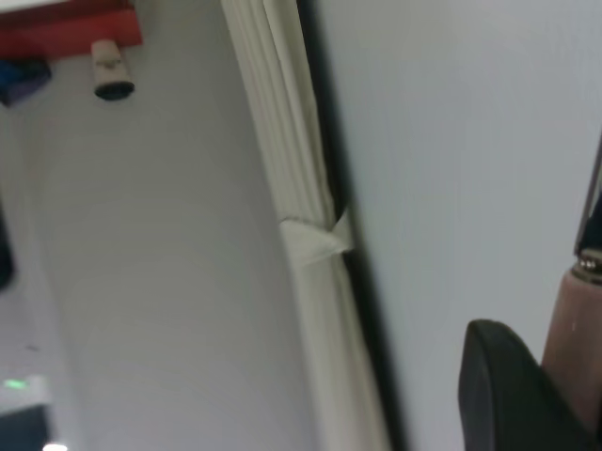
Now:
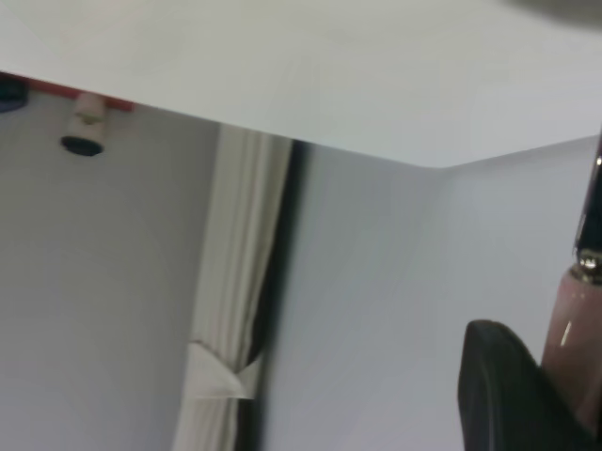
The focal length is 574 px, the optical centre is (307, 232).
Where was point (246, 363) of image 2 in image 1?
[335, 219]
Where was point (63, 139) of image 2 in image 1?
[96, 91]
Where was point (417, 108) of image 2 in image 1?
out of view
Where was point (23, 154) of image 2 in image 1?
[71, 120]
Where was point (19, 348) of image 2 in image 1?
[143, 285]
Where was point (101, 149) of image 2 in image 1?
[131, 87]
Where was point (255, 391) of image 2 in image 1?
[352, 241]
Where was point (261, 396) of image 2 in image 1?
[360, 244]
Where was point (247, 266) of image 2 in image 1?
[301, 134]
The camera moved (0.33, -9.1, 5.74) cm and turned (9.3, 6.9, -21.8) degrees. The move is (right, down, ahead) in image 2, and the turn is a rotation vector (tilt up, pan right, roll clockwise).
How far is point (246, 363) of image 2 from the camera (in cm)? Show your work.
Same point in image 1: (335, 219)
Lens distortion: small
Without the rotation = (335, 219) rotated by (-9.3, -6.9, 21.8) degrees = (252, 309)
Disparity in y = 309 - 363 = -54 px
Pixels from centre = 309 - 232 = 77 px
Depth = (focal length * move down - pixels from centre * move ahead) / disparity = (574 * (-9.1) - 77 * 5.74) / (-54) = (-5223.4 - 441.98) / (-54) = -5665.38 / (-54) = 104.9 cm
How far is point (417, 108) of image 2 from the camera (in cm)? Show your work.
Same point in image 1: out of view, so can't triangulate
Depth ~ 43.0 cm
